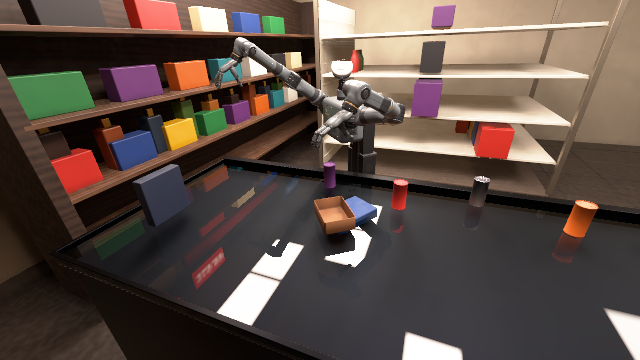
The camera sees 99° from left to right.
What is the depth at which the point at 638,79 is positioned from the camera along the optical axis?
405.0 centimetres

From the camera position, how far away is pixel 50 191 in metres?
1.492

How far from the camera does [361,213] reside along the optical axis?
1201 millimetres

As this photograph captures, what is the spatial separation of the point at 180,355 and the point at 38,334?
5.026ft

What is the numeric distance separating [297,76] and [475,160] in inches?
127.71

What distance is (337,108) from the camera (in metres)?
1.619

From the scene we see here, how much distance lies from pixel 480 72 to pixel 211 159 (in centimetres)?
318.1

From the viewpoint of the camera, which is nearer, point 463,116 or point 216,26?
point 216,26

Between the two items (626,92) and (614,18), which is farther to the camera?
(626,92)

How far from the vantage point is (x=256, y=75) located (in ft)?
10.676

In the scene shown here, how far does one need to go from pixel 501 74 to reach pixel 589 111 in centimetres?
306.9

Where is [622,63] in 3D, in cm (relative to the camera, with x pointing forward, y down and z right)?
(404.0, -173.4, 450.2)

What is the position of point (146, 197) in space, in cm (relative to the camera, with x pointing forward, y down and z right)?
(113.7, 7.3, -72.6)

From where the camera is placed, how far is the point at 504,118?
9.479 ft

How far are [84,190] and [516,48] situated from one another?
583.2 centimetres

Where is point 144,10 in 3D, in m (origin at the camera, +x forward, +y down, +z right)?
(1.944, -1.214, -1.257)

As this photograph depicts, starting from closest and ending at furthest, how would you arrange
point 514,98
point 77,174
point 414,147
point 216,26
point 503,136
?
1. point 77,174
2. point 216,26
3. point 503,136
4. point 414,147
5. point 514,98

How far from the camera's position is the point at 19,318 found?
6.246ft

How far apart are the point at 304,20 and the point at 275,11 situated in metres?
0.891

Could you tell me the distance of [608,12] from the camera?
3.873m

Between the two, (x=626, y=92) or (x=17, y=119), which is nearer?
(x=17, y=119)

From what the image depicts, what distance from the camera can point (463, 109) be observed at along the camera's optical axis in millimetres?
3323

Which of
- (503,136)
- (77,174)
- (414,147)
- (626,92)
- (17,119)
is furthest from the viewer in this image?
(626,92)
